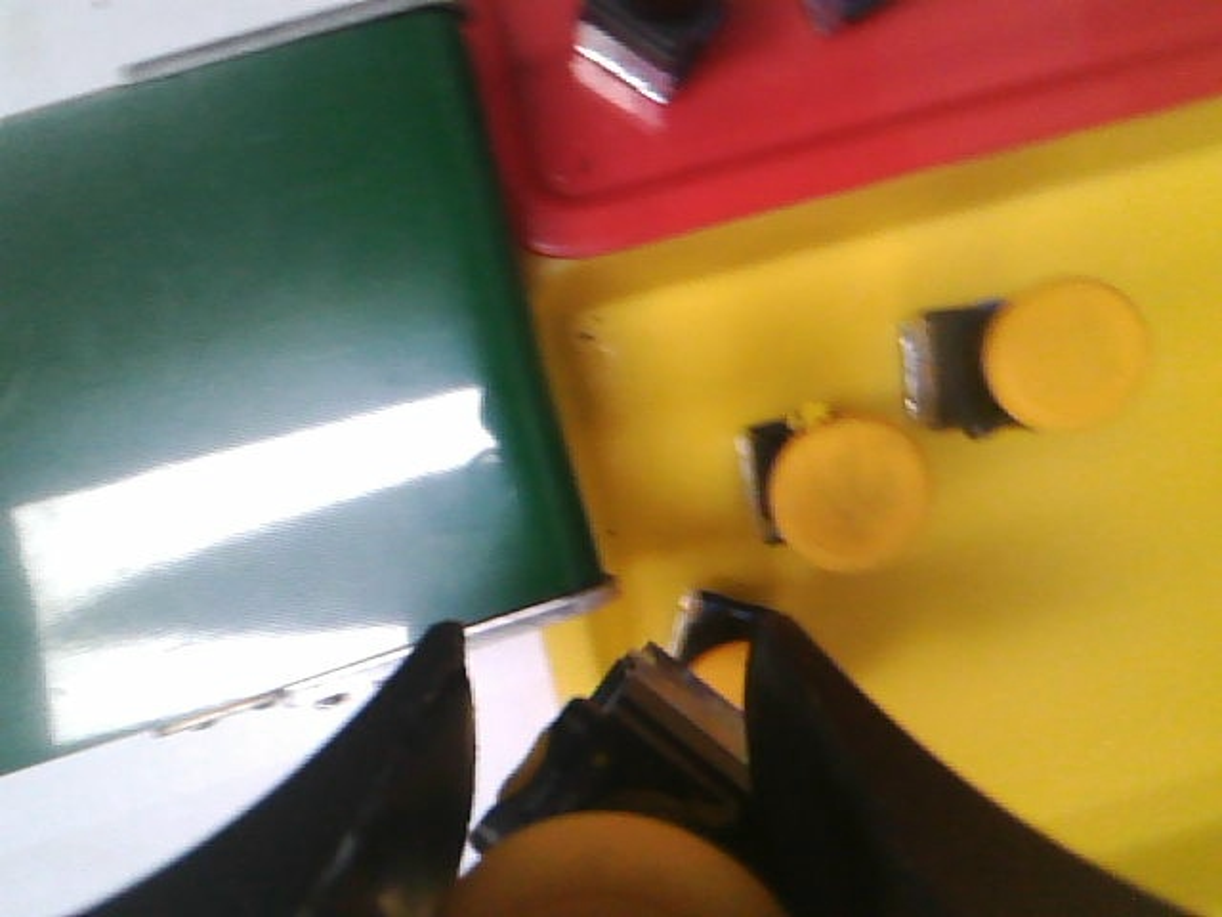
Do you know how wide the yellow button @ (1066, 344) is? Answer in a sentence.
I'd say 3.9 cm.
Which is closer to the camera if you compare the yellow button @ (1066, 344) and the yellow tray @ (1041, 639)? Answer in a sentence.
The yellow button is in front.
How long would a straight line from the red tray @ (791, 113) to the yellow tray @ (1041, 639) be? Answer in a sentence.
It's about 18.2 cm.
